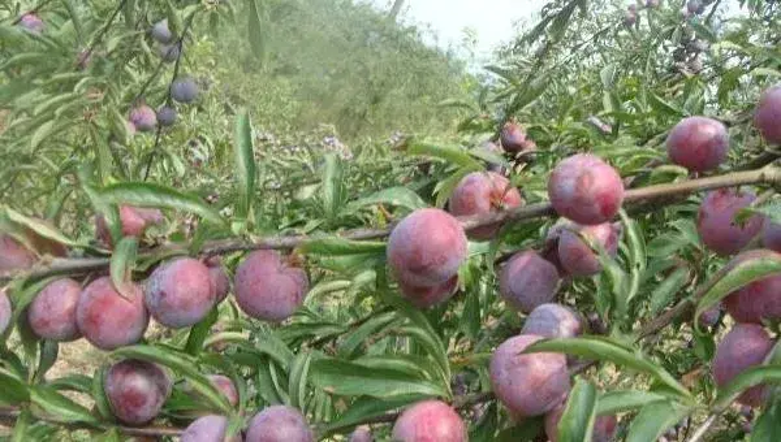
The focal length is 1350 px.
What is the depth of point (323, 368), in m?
0.81
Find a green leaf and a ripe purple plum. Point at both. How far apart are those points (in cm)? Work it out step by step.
Green leaf: pixel (609, 355), depth ≈ 70.6 cm
Ripe purple plum: pixel (527, 377), depth ≈ 74.5 cm
Gap across the image ≈ 4.2 cm
Depth gap = 74.5 - 70.6 = 3.9 cm
Total distance = √(gap across the image² + depth gap²) = √(4.2² + 3.9²) = 5.7 cm
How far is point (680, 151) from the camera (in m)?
0.86
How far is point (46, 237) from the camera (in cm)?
84.9
